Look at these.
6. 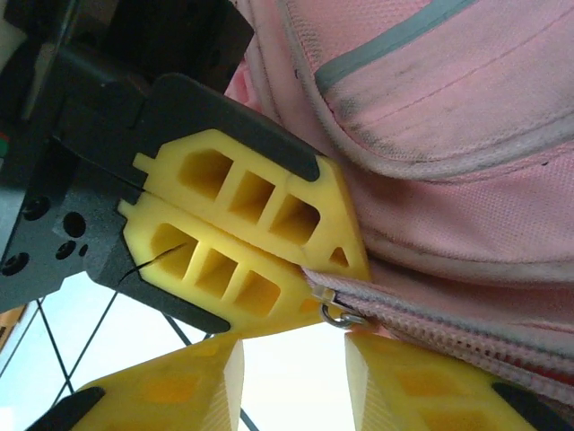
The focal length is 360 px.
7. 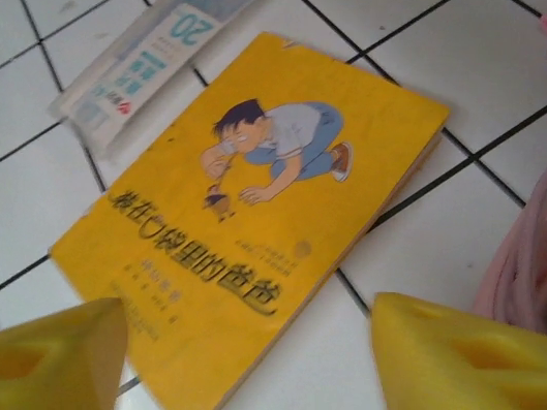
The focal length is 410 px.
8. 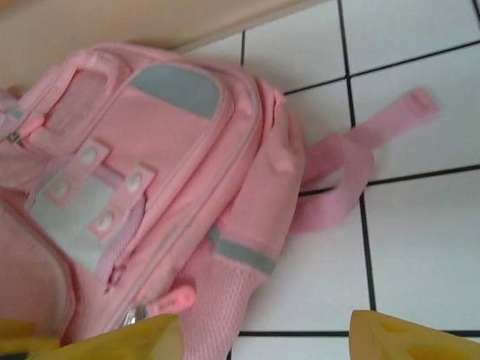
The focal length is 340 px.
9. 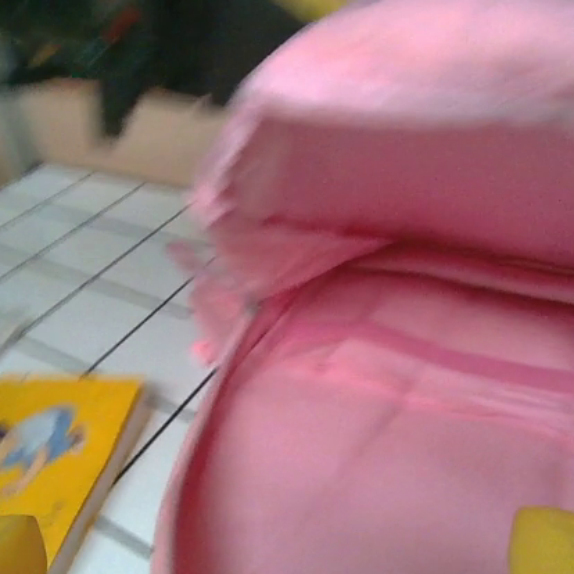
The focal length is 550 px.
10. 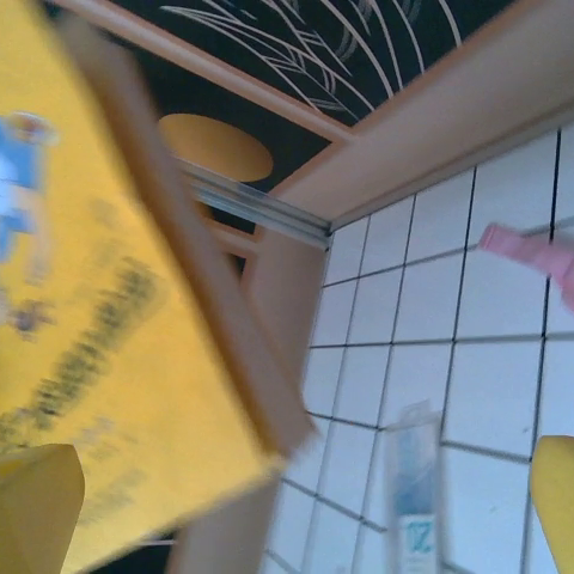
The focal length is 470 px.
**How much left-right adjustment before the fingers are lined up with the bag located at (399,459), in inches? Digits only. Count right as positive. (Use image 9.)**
2.9

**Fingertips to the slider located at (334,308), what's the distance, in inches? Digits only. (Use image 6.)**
0.6

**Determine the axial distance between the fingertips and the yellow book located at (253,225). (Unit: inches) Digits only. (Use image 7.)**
4.8

